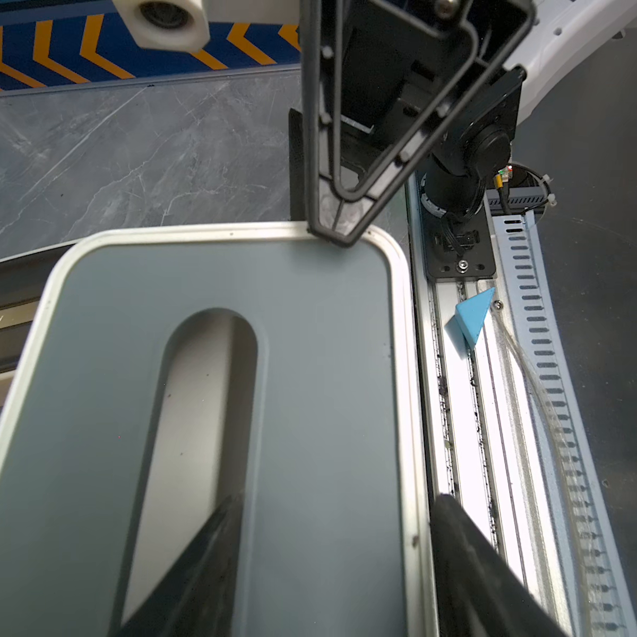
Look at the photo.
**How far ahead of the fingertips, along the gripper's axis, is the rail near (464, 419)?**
approximately 187 millimeters

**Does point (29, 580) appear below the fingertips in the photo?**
yes

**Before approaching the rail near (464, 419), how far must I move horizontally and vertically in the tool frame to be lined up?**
right 113 millimeters, then down 141 millimeters

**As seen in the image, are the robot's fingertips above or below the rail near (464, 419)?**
below

